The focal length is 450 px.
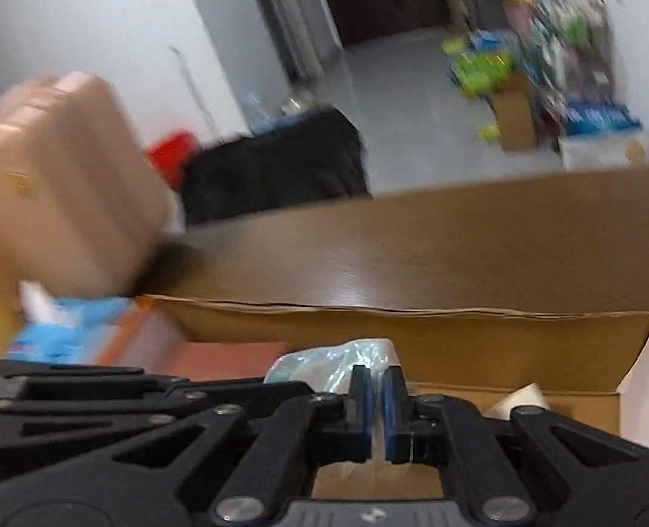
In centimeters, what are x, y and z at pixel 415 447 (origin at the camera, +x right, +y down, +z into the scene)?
(1.9, 3.9, 8.8)

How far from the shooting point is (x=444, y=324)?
0.21 m

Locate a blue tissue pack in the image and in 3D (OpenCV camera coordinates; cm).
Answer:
(65, 324), at (-23.1, 5.2, 35.1)

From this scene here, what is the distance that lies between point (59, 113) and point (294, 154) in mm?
726

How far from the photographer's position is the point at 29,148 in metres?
0.35

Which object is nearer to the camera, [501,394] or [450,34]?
[501,394]

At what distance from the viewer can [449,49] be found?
2.76 metres

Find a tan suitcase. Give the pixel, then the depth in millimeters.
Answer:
(51,183), 371 millimeters

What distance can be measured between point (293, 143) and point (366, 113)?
6.196ft

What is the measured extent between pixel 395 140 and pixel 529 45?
2.878 ft

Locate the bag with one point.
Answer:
(331, 360)

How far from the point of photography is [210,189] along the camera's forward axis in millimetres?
1153

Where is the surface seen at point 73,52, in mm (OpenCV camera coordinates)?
(-1796, -1453, 2557)

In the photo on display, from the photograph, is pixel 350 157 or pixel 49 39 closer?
pixel 350 157

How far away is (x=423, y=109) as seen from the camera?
2536 mm

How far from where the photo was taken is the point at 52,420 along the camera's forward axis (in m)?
0.10

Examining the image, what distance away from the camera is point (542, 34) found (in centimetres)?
163.6

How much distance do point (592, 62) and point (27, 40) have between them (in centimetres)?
359.7

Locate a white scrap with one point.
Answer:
[527, 399]

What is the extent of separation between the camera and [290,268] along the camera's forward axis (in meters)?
0.41

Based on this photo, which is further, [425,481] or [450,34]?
[450,34]
